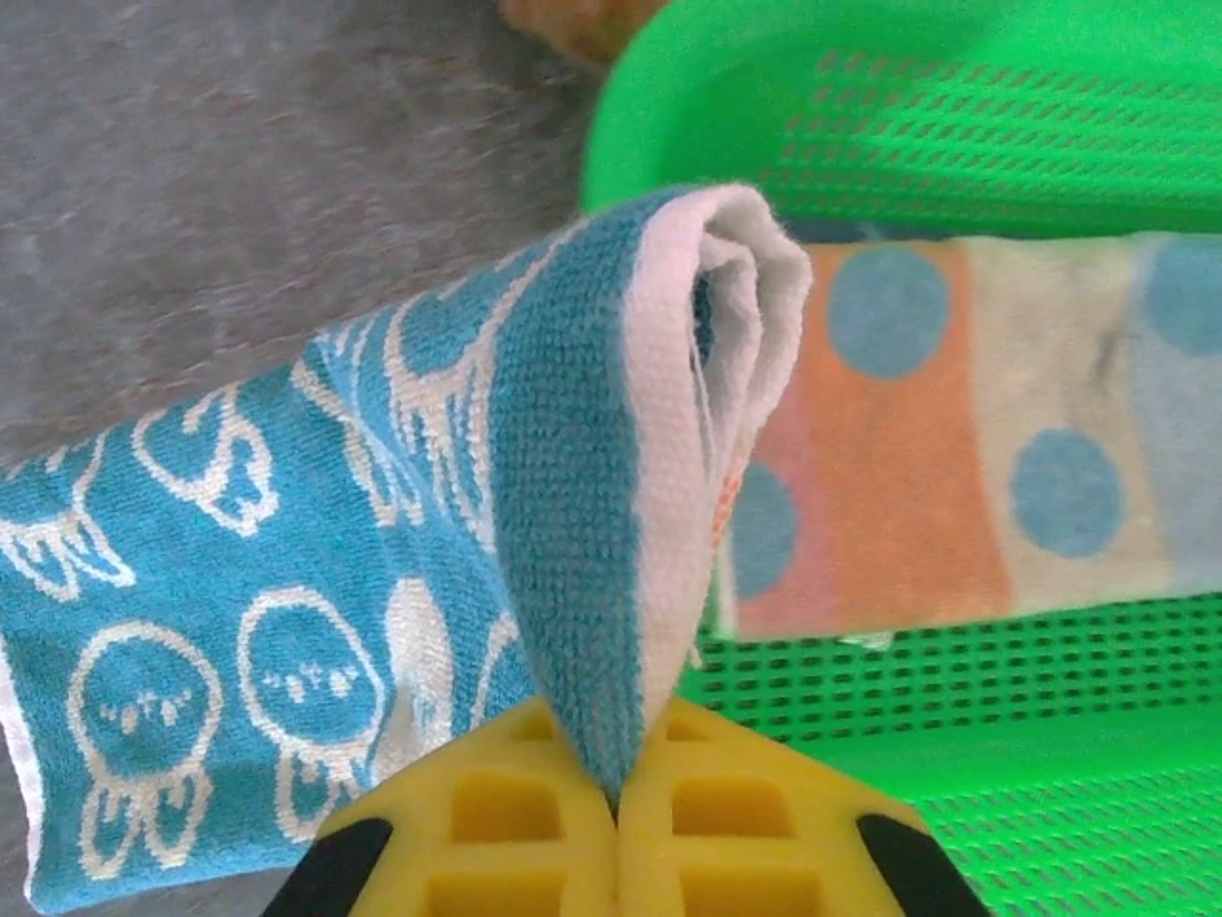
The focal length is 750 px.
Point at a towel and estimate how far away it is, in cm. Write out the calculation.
Pixel: (990, 440)
Endpoints: (963, 239), (974, 619)
Size in pixels = sqrt((974 - 963)**2 + (619 - 239)**2) = 380 px
Physical size ~ 12.5 cm
Distance = focal length * physical size / size in pixels = 750 * 12.5 / 380 = 24.7 cm
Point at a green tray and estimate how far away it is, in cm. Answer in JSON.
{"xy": [1054, 740], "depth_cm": 26.0}
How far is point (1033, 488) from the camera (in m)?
0.24
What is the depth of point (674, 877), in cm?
5.6
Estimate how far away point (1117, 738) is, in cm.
26.5
